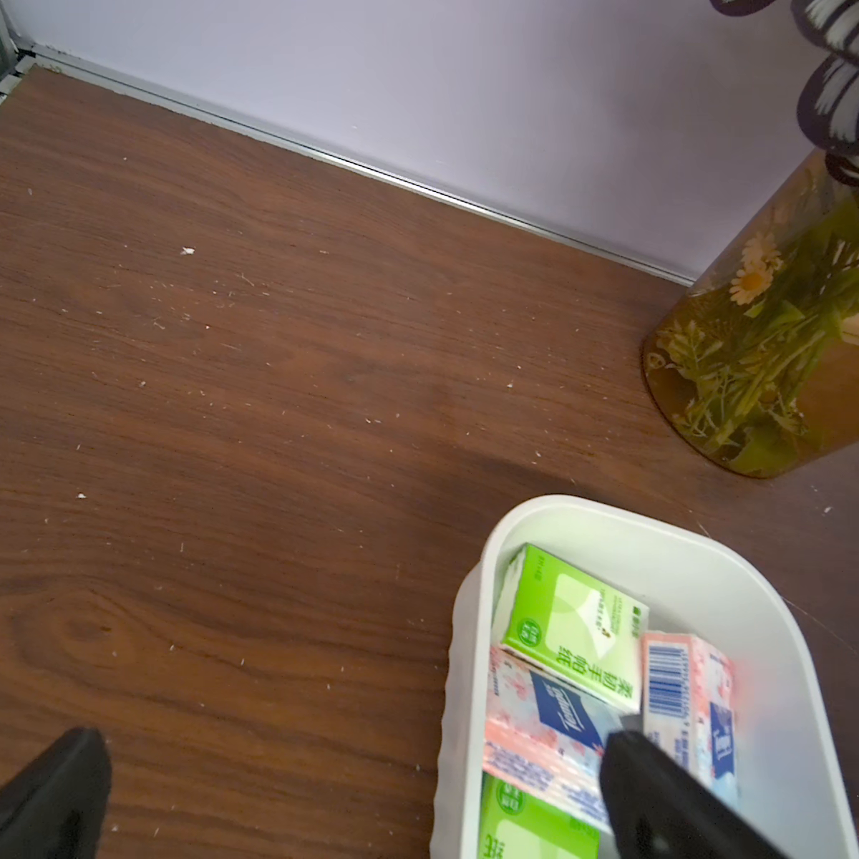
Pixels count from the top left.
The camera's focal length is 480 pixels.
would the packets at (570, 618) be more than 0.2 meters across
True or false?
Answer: False
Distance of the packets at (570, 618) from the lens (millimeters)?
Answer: 242 millimeters
